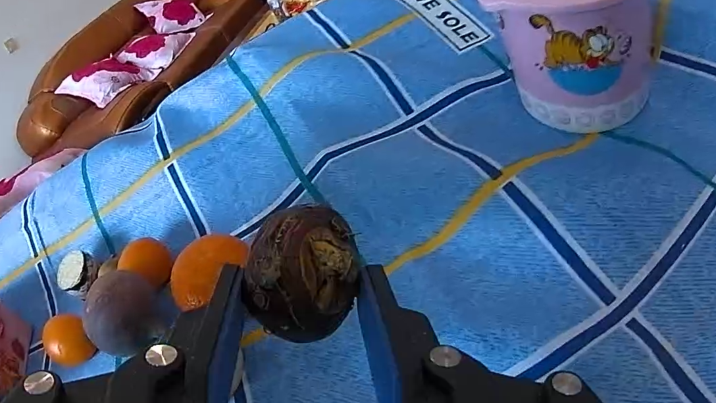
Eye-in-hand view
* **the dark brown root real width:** 3.2 centimetres.
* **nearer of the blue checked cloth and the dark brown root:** The dark brown root.
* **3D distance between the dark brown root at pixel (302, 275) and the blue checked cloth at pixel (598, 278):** 12.1 centimetres.
